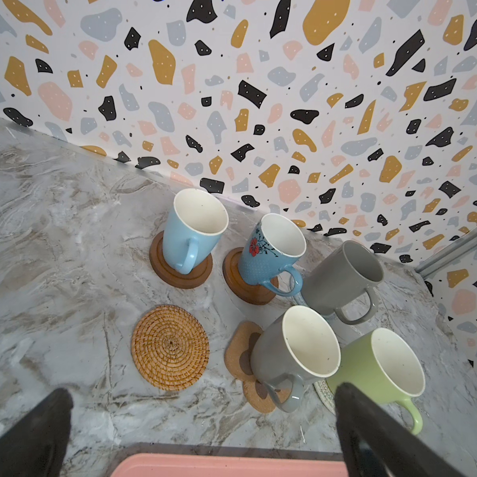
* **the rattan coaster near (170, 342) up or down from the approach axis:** down
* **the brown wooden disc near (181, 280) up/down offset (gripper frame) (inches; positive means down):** 6
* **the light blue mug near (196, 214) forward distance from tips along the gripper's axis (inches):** 13
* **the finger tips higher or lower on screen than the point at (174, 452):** higher
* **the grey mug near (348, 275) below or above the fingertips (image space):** above
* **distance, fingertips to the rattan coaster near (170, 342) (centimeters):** 28
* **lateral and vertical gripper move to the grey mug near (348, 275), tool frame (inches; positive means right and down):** 9, 6
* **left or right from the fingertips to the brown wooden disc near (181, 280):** left
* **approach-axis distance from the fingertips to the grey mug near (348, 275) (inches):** 12
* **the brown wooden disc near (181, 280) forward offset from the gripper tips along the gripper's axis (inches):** 11
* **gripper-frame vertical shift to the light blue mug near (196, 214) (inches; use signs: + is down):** 2
